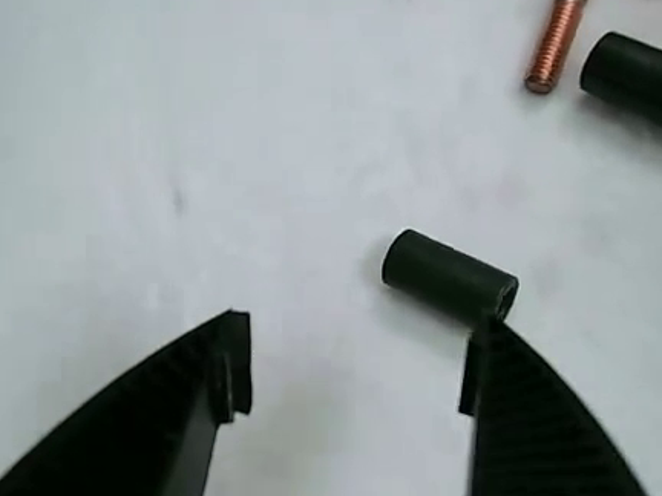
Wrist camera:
Input: The loose sleeve seen at (451,277) is it farther from camera than pixel (14,453)?
Output: nope
Input: Where along the depth axis is pixel (345,195), counting from the camera in inches? Answer in a sentence.
Output: From the viewpoint of this photo, pixel (345,195) is 8.7 inches away.
Input: Depth to pixel (425,406), please. (in inches) Answer in a sentence.
Output: The range from the camera to pixel (425,406) is 7.6 inches.
Input: Who is nearer to the camera, pixel (62,213) or pixel (610,268)? Answer in a sentence.
Output: For pixel (62,213) versus pixel (610,268), closer to the camera is pixel (610,268).
Input: how far between the loose sleeve seen at (451,277) and pixel (610,268)
(in inches) Answer in a sentence.
Output: The segment joining the loose sleeve seen at (451,277) and pixel (610,268) has a length of 1.7 inches.
Input: Please tell me the depth of pixel (619,107) as seen from the camera. (in inches) Answer in a sentence.
Output: In camera coordinates, pixel (619,107) has a depth of 7.9 inches.
